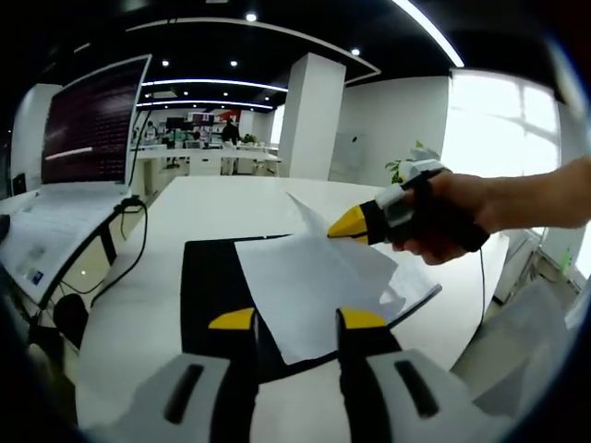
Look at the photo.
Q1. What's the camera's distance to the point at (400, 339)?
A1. approximately 219 mm

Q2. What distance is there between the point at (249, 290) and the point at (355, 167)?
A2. approximately 3479 mm

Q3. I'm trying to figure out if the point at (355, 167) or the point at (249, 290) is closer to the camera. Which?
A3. the point at (249, 290)

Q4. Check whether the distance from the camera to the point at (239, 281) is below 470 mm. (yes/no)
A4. yes

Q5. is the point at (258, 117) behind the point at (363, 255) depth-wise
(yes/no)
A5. yes

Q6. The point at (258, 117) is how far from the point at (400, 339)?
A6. approximately 7358 mm

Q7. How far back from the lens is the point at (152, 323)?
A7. approximately 179 mm

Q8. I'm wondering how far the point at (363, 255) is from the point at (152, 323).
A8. approximately 292 mm

